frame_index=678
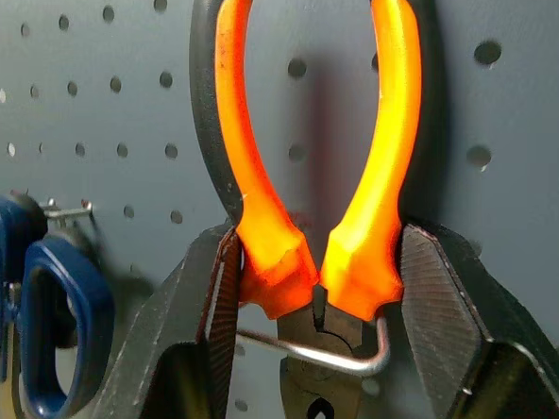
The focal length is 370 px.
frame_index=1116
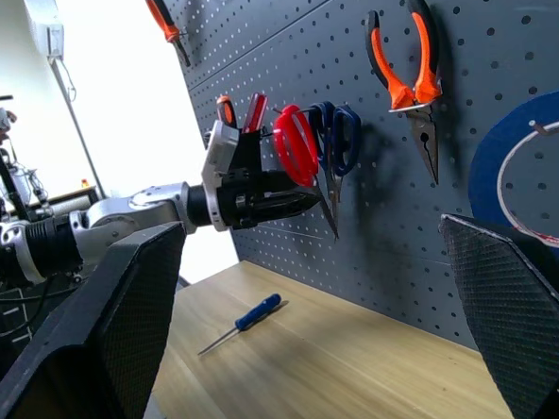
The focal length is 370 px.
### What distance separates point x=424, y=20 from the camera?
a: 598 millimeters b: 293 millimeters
b: 293 millimeters

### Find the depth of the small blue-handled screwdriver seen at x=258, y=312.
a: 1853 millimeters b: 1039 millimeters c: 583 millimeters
c: 583 millimeters

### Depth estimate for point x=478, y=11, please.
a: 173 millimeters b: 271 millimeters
b: 271 millimeters

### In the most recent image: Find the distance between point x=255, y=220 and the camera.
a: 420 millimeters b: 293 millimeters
a: 420 millimeters

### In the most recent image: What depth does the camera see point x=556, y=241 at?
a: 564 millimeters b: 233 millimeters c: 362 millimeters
b: 233 millimeters

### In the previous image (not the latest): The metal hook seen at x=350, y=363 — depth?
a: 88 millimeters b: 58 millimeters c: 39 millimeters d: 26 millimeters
a: 88 millimeters

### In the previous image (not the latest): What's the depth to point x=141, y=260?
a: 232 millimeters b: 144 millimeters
b: 144 millimeters

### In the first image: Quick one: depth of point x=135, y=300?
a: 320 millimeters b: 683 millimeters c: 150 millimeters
c: 150 millimeters

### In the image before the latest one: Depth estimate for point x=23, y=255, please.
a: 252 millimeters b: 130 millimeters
b: 130 millimeters

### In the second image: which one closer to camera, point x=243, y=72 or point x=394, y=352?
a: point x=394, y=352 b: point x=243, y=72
a: point x=394, y=352

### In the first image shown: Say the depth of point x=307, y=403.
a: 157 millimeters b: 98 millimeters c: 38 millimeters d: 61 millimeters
b: 98 millimeters

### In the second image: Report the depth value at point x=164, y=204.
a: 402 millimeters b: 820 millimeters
a: 402 millimeters

